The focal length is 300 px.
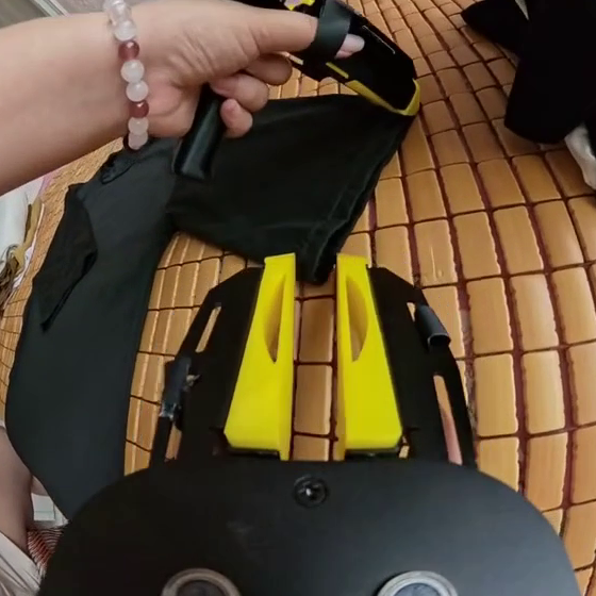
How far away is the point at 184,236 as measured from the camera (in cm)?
35.0

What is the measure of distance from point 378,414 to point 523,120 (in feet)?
0.791

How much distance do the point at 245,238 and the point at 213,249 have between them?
48mm

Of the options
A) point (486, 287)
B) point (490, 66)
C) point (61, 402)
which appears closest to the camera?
point (486, 287)

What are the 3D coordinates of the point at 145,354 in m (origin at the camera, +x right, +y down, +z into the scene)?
(-0.171, 0.067, 0.312)

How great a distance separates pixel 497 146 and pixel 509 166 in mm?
25

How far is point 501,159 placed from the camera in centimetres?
19.6

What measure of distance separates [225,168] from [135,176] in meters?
0.292

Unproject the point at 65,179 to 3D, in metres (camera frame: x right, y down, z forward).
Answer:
(-0.948, -0.441, 0.928)

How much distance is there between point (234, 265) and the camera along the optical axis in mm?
288

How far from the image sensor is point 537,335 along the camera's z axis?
15.4cm

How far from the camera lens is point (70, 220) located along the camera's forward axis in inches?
23.92

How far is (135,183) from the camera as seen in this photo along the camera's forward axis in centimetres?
50.5

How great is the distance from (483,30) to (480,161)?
232mm

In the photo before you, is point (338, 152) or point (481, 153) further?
point (338, 152)

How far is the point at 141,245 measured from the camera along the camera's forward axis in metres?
0.400

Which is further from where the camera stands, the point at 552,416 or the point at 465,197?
the point at 465,197

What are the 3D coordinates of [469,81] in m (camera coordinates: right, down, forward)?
(0.185, -0.225, 0.231)

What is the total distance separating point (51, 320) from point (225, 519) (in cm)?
64.2

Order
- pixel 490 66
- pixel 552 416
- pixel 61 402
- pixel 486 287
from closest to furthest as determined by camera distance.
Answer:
pixel 552 416, pixel 486 287, pixel 490 66, pixel 61 402

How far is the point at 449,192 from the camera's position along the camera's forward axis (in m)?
0.210

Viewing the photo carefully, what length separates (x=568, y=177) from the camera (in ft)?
0.532

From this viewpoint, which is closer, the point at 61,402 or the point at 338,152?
the point at 338,152
